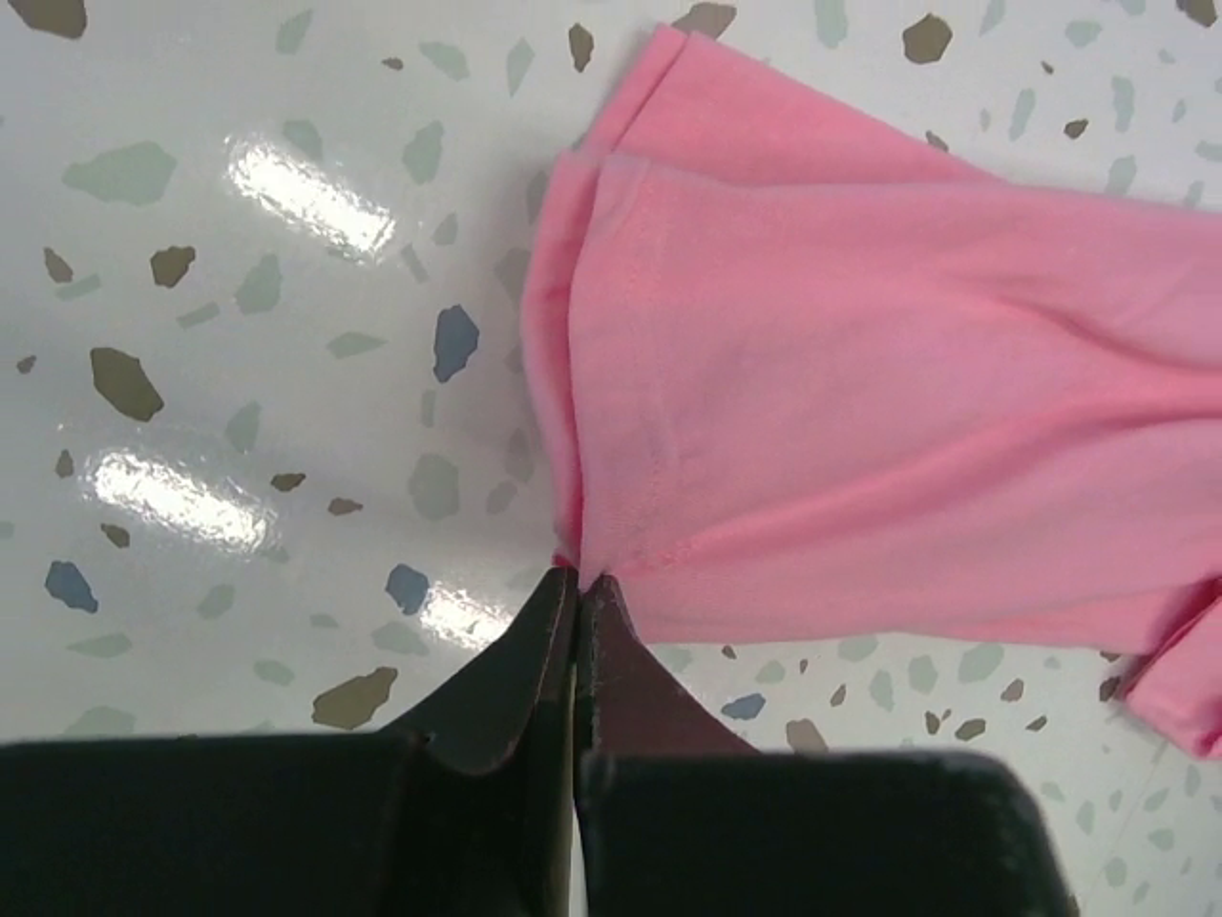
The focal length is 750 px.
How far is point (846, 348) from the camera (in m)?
0.233
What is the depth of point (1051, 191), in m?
0.242
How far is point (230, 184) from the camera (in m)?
0.192
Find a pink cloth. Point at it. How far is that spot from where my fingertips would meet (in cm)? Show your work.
Where the fingertips would meet: pixel (582, 588), depth ≈ 14.8 cm
Pink cloth: pixel (860, 383), depth ≈ 23.6 cm
Forward = object depth − fingertip depth = 23.6 − 14.8 = 8.8 cm
Right of the fingertips ≈ 8.3 cm
Down from the fingertips ≈ -5.0 cm
Total distance = √(forward² + right² + down²) = √(8.8² + 8.3² + (-5.0)²) = 13.1 cm
